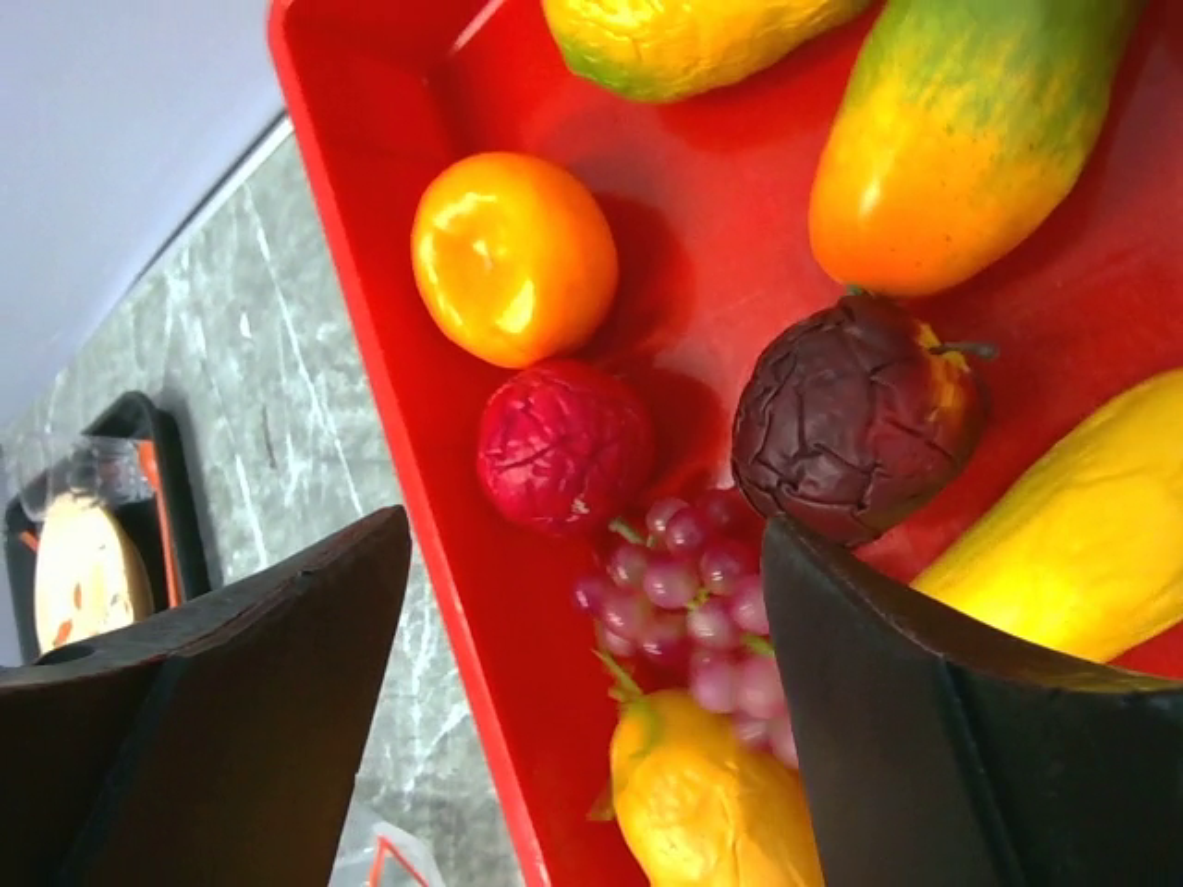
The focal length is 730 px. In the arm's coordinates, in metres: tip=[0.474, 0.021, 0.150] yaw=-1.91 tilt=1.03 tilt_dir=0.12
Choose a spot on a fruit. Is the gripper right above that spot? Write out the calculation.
Fruit: at (511, 239)
Where the gripper would land: (750, 503)
Gap right in the image ≈ -0.088 m
Gap up in the image ≈ 0.090 m
Image right, in the arm's axes = (cos(yaw), sin(yaw)) = (cos(-1.91), sin(-1.91)) = (-0.333, -0.943)
Image up, in the arm's axes = (-sin(yaw), cos(yaw)) = (0.943, -0.333)
Move = gap right × image right + gap up × image up = -0.088 × (-0.333, -0.943) + 0.090 × (0.943, -0.333) = (0.114, 0.053) m
Target = tip + move = (0.474, 0.021) + (0.114, 0.053) = (0.588, 0.074) m
Distance to move = √(0.114² + 0.053²) = 0.126 m
Lined up (within 0.02 m)? 0.126 ≥ 0.02, so no
